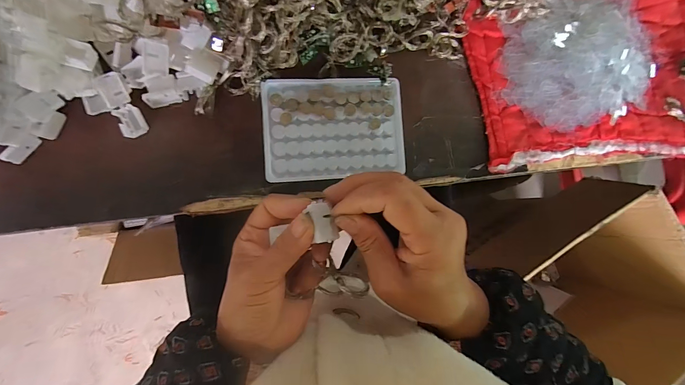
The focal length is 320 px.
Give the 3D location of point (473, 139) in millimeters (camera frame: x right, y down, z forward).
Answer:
(139, -56, 334)

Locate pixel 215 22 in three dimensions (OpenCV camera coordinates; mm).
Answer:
(-109, -146, 271)

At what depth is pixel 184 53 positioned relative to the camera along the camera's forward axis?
0.275m

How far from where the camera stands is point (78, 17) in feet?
0.837

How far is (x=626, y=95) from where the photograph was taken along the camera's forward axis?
34.9 cm

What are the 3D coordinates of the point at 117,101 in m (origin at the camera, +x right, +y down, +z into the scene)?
(-0.199, -0.081, 0.280)

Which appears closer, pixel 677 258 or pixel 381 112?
pixel 381 112

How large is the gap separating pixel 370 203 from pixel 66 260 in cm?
111.1

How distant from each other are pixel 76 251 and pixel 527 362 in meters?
1.137

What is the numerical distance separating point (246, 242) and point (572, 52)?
0.377 meters

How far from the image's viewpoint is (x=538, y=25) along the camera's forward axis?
33.7cm

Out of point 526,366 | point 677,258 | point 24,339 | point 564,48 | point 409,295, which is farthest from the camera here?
point 24,339

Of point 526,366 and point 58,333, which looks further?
point 58,333

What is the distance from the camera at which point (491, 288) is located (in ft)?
0.826

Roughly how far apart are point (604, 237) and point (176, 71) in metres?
1.014

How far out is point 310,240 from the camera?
21.2 cm

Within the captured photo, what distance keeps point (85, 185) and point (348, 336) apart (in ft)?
0.877

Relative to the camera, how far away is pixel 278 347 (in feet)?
0.760

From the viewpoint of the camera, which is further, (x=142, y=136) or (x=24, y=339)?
(x=24, y=339)

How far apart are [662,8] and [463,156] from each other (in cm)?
30.7

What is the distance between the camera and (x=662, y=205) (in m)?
0.624

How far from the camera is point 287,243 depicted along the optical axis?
212 millimetres

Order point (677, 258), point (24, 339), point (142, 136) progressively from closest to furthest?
point (142, 136), point (677, 258), point (24, 339)
